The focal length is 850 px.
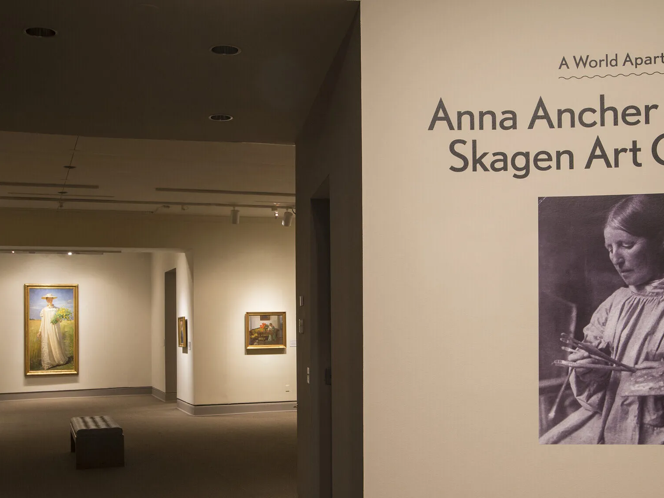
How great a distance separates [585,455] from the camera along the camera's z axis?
3.57 meters

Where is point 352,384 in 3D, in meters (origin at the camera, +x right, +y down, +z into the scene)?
(0.10, 0.64, 4.00)

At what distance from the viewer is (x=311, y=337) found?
6387 millimetres

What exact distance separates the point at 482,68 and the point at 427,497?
1.86 metres

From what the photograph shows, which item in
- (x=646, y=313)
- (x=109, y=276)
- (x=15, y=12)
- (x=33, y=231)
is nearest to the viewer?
(x=646, y=313)

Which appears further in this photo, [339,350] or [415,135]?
[339,350]

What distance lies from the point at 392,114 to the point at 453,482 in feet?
5.26

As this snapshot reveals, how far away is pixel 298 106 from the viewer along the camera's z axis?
5994mm

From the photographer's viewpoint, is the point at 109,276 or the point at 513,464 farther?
the point at 109,276

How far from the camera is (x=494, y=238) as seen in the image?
11.9 ft

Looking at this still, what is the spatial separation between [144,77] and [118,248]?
1053cm

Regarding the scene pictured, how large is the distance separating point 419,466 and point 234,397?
12.9 m

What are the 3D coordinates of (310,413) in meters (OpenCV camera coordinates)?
(-0.17, 1.27, 6.61)

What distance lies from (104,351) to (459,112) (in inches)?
705

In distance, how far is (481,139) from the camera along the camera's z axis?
144 inches

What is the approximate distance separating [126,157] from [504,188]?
7203 mm

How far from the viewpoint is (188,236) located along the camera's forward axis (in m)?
16.0

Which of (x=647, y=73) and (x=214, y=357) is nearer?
(x=647, y=73)

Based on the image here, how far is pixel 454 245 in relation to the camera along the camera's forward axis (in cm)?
365

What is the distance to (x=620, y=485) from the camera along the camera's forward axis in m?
3.57

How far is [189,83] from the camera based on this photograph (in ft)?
18.1

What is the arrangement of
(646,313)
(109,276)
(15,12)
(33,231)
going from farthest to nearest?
1. (109,276)
2. (33,231)
3. (15,12)
4. (646,313)

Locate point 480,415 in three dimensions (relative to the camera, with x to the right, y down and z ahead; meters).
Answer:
(0.63, 0.71, 3.63)
